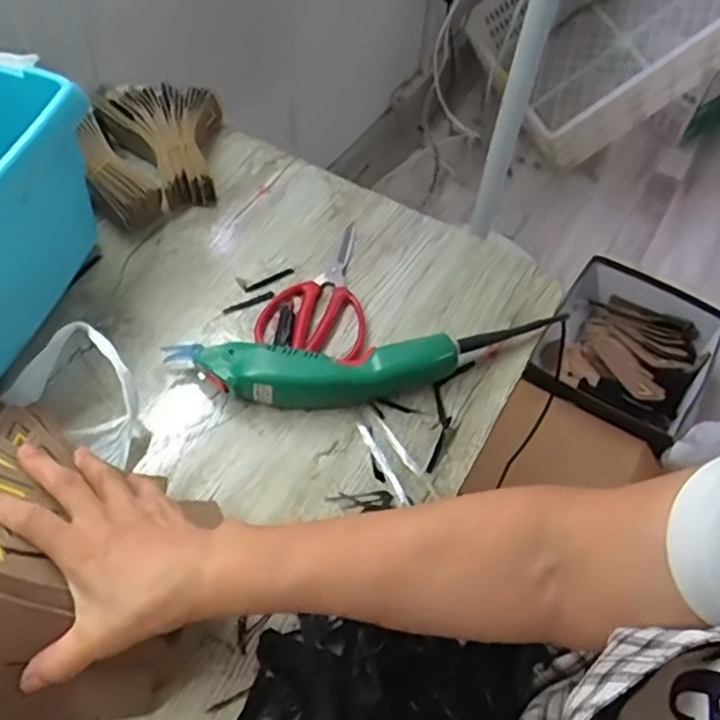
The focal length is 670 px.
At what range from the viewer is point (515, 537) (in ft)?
1.183

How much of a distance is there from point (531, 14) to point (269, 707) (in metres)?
0.945

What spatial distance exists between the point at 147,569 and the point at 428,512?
0.556ft

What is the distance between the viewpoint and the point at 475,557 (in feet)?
1.199

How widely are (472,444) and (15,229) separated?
409mm

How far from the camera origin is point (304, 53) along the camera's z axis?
1.393 metres

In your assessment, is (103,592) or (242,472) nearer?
(103,592)

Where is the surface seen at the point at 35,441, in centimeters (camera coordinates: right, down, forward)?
(-23.7, 5.9, 48.6)

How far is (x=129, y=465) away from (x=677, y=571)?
1.311 ft

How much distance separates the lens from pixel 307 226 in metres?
0.707

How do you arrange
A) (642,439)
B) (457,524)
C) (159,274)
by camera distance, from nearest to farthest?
1. (457,524)
2. (159,274)
3. (642,439)

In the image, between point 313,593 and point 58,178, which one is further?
point 58,178

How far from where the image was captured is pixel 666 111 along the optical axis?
1.645 metres

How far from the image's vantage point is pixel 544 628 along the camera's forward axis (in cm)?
36.1

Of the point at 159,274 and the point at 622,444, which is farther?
the point at 622,444

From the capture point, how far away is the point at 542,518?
14.18 inches

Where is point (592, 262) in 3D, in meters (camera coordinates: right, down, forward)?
(0.461, -0.193, 1.319)

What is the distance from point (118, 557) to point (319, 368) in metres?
0.218

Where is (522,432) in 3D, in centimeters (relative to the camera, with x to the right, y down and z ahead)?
(28.1, 12.5, 115.2)

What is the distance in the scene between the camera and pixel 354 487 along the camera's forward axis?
0.532 metres

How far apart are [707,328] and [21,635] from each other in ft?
4.180

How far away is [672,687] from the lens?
0.262 meters

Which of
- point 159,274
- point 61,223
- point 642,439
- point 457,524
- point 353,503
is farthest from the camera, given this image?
point 642,439
